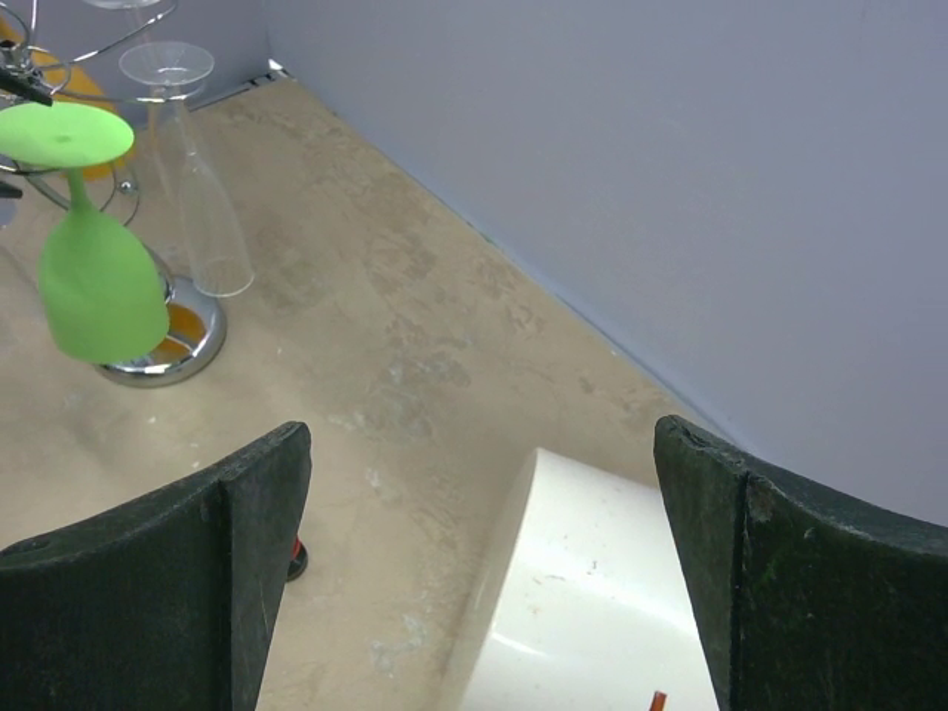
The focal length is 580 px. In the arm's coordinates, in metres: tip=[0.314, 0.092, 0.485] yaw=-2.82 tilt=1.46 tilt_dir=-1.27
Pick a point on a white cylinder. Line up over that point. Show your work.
White cylinder: pixel (578, 622)
Going straight down, the gripper lands at: (390, 647)
Offset right in the picture ≈ 0.100 m
Offset up in the picture ≈ -0.012 m (measured in the arm's xy plane; from this camera angle, the point appears above the landing spot)
Picture right, in the arm's axes = (cos(yaw), sin(yaw)) = (cos(-2.82), sin(-2.82)) = (-0.949, -0.316)
Picture up, in the arm's axes = (-sin(yaw), cos(yaw)) = (0.316, -0.949)
Move = offset right × picture right + offset up × picture up = 0.100 × (-0.949, -0.316) + (-0.012) × (0.316, -0.949) = (-0.099, -0.020) m
New position = tip + move = (0.314, 0.092) + (-0.099, -0.020) = (0.215, 0.072) m
Distance to move = √((-0.099)² + (-0.020)²) = 0.101 m
Lined up already (within 0.02 m)? 0.101 ≥ 0.02, so no
